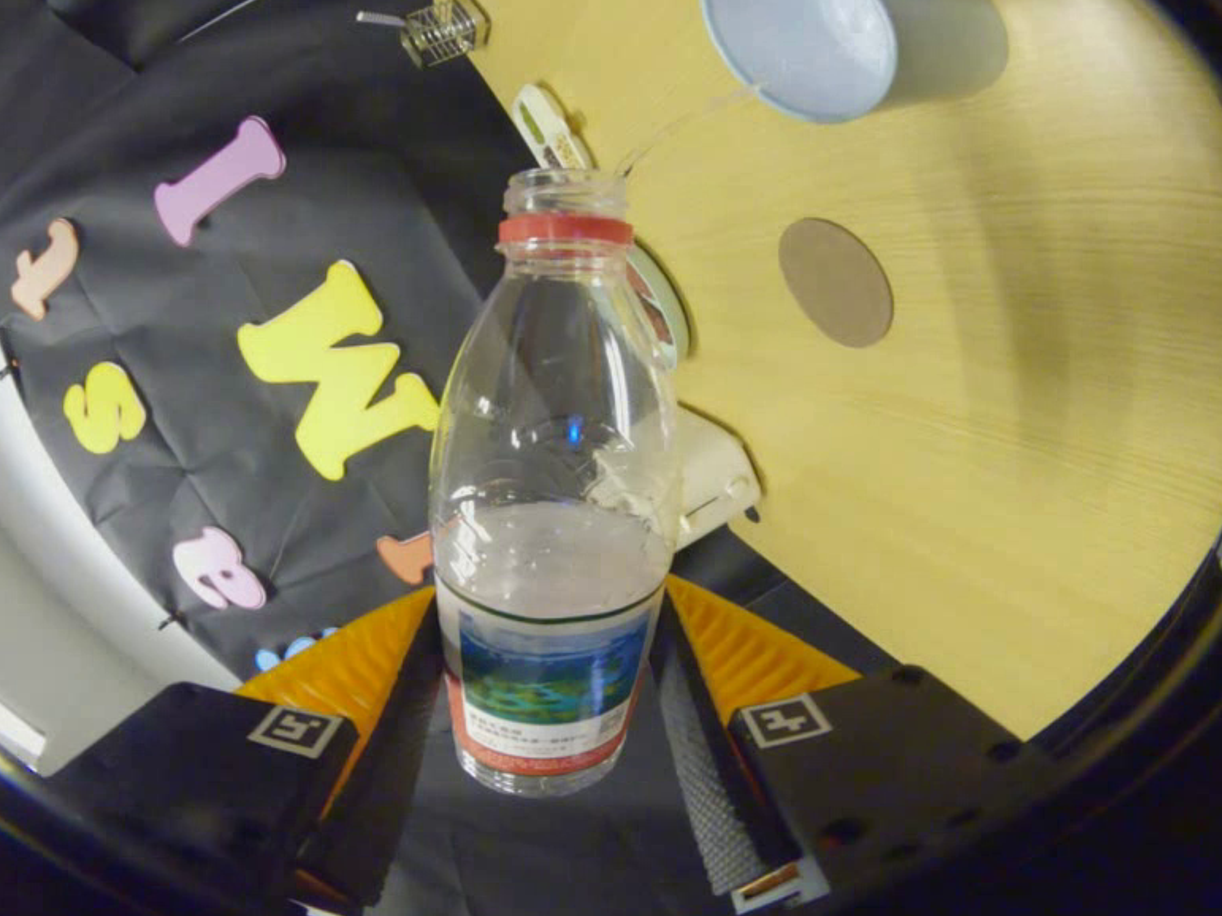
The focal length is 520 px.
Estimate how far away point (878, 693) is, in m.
0.06
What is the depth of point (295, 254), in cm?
78.4
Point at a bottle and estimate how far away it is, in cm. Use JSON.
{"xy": [557, 471], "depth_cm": 9.8}
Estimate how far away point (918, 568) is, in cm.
36.0
